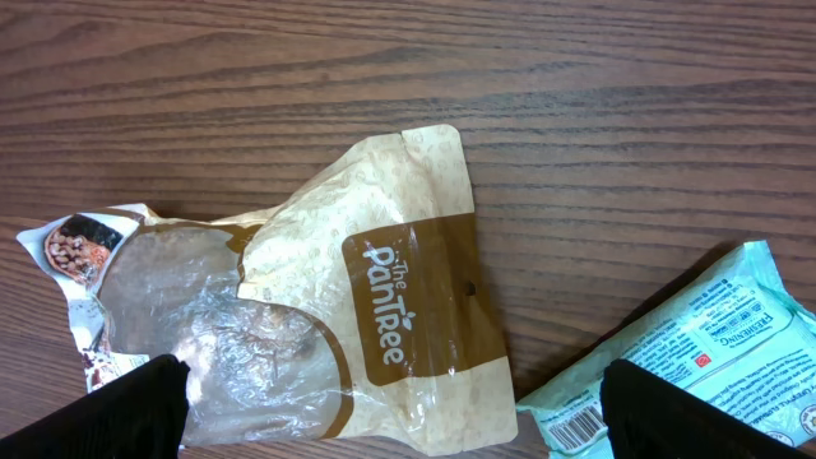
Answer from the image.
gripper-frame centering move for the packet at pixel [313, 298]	41 mm left, then 35 mm down
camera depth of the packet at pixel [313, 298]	185 mm
